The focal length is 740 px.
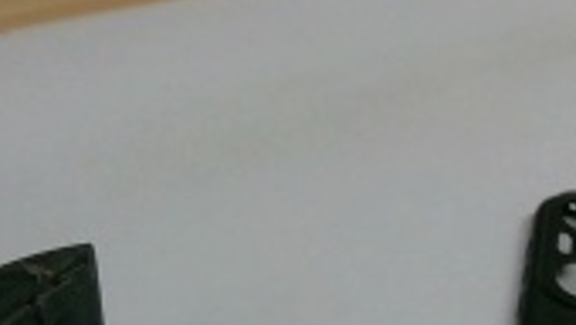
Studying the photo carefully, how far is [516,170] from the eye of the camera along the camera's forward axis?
0.30 meters

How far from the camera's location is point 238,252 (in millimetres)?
265

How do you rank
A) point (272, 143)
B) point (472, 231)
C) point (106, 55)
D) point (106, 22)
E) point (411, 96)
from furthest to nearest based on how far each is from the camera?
1. point (106, 22)
2. point (106, 55)
3. point (411, 96)
4. point (272, 143)
5. point (472, 231)

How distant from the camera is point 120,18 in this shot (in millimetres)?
414

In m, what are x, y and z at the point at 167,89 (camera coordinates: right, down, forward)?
(-0.054, -0.032, 0.356)

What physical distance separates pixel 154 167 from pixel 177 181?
13 millimetres

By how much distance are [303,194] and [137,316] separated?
0.08 meters

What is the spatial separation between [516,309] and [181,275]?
11.5cm

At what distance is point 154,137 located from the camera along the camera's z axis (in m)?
0.32

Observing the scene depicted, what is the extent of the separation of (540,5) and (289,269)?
0.879 feet

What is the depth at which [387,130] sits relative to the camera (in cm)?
32.8

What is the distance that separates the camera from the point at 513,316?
0.23 metres

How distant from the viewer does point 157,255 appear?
26.3 centimetres

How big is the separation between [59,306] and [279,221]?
19.7cm

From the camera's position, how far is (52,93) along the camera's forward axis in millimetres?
352

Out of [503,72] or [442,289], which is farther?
[503,72]

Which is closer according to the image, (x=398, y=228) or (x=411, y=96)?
(x=398, y=228)

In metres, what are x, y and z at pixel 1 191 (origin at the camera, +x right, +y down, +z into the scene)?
(-0.106, 0.012, 0.294)

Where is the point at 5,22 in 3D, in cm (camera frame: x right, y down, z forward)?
(-15.6, -7.7, 45.0)

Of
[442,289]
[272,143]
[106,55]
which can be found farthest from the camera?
[106,55]

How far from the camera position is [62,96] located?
0.35 metres

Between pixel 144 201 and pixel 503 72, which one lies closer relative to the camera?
pixel 144 201
